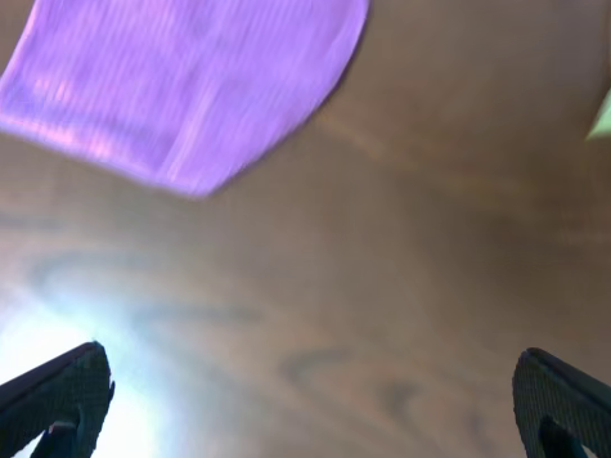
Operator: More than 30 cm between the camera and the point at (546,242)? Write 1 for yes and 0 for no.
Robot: 1
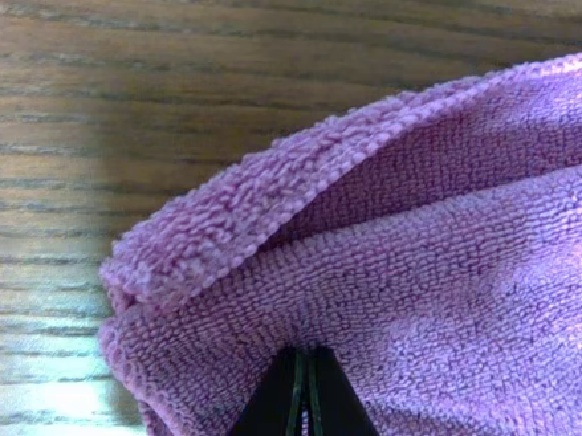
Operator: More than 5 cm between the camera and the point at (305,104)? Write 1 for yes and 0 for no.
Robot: 1
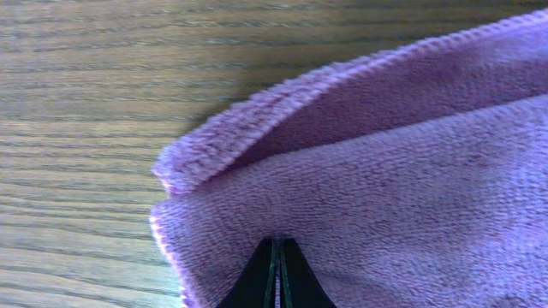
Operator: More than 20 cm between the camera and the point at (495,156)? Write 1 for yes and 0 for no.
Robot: 0
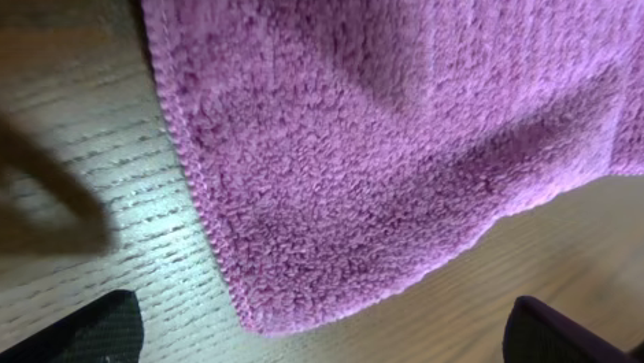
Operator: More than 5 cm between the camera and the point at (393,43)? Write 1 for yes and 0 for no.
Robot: 1
